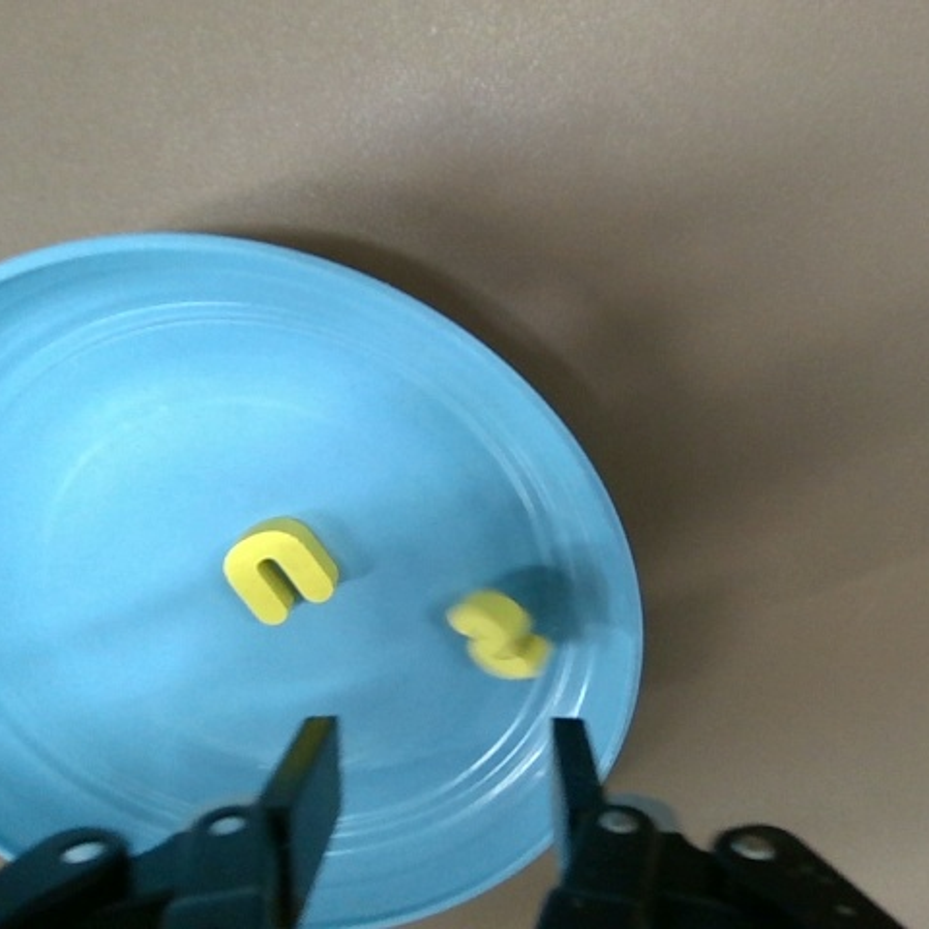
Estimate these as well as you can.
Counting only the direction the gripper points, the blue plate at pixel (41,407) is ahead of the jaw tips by 0.015 m.
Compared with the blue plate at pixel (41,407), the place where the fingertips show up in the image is lower.
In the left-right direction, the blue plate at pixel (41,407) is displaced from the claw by 0.094 m left.
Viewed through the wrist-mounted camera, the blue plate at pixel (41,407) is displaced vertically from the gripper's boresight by 0.076 m up.
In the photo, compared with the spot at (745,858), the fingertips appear higher.
